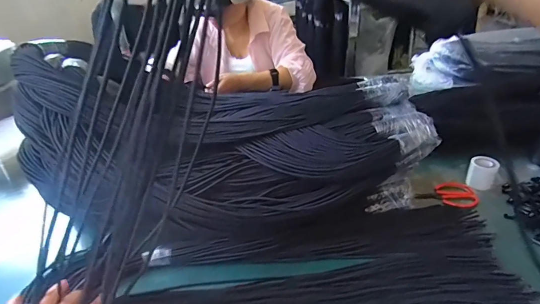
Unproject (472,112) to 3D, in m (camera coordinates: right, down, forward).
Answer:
(0.483, -0.093, 0.840)

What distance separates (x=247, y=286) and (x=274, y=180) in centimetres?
16.5

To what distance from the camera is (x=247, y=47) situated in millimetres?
1289

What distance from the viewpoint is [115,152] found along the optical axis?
0.595 metres

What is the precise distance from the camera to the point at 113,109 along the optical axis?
595 millimetres

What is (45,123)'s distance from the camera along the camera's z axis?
22.00 inches

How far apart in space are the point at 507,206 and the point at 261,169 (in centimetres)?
49.6

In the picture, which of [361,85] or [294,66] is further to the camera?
[294,66]

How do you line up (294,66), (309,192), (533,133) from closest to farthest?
(309,192)
(533,133)
(294,66)

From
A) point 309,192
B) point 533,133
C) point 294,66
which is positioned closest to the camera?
point 309,192

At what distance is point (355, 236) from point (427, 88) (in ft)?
2.748

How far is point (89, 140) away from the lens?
0.587 metres

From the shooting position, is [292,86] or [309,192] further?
[292,86]

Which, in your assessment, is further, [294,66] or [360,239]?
[294,66]

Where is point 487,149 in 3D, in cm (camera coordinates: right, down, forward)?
(49.6, -0.5, 80.1)

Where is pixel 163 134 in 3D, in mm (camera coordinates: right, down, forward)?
(-196, -33, 642)

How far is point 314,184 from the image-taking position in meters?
0.558

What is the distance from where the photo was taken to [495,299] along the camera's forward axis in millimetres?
503

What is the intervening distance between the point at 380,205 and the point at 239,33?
90.2 centimetres

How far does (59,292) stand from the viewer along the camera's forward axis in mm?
367

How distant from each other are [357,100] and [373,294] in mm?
334

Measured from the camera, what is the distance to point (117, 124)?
599 mm

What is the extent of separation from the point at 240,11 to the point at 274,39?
16.6 cm
